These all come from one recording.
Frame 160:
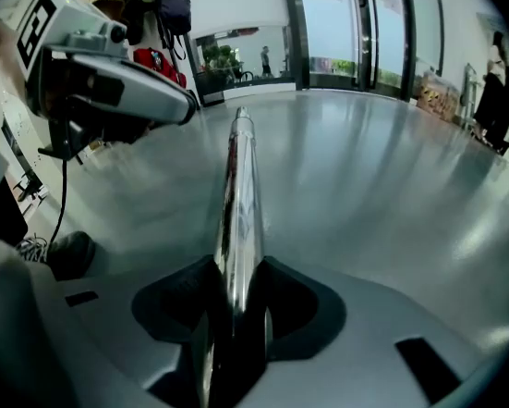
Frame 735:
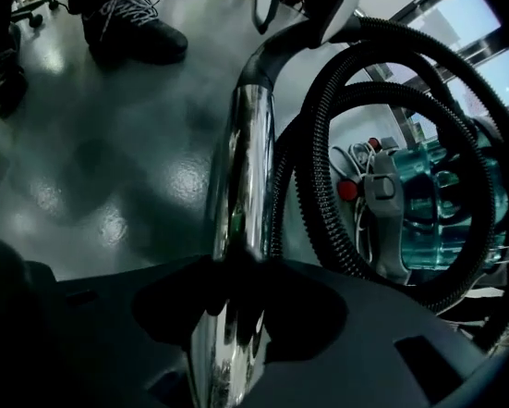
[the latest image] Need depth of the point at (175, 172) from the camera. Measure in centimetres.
around 15.1 centimetres
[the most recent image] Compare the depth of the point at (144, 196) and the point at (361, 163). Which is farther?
the point at (361, 163)
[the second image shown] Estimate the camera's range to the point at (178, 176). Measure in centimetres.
around 15.2 centimetres
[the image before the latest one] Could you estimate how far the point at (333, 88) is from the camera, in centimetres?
around 111.9 centimetres
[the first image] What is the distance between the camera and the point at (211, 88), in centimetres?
around 97.8 centimetres
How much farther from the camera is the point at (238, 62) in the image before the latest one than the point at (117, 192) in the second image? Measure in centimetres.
82.0 centimetres
